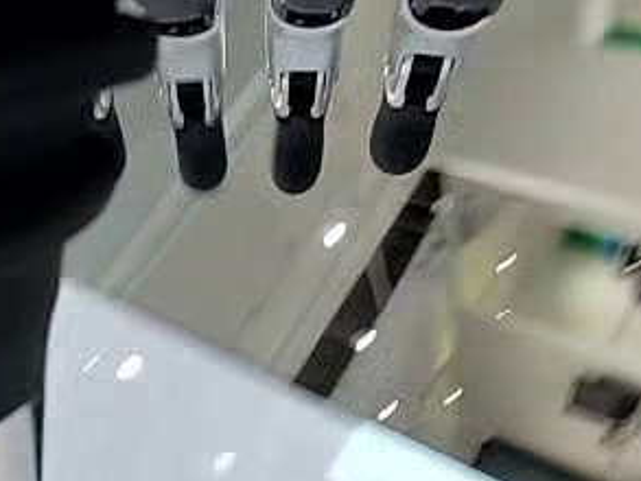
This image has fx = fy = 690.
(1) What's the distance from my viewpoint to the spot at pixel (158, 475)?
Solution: 29.7in.
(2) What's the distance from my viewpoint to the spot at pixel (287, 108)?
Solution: 7.4in.
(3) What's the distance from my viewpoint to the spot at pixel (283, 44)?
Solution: 6.0in.
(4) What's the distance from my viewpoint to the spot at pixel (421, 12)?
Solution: 5.5in.
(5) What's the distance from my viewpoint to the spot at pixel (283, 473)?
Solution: 29.2in.
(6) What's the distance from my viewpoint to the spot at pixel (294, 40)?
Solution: 6.0in.
